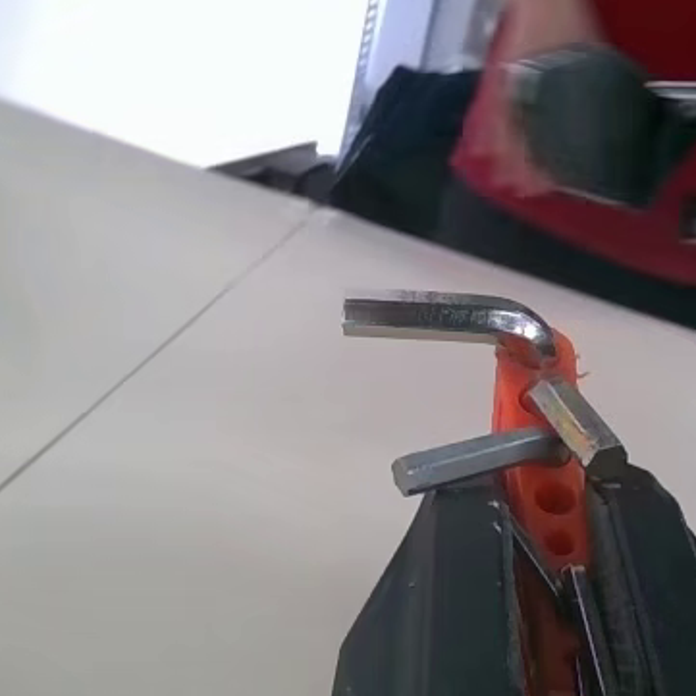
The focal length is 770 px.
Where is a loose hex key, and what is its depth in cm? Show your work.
Pixel: (446, 317)
Endpoints: (343, 306), (554, 332)
Apparent span = √((554 − 343)² + (332 − 306)²) = 213 px
Real span ≈ 2.6 cm
Distance from the camera = focal length × real span ÷ apparent span = 770 × 2.6 ÷ 213 = 9.4 cm
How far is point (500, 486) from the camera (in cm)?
8.5
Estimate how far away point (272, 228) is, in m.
0.633
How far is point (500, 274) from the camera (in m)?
0.739
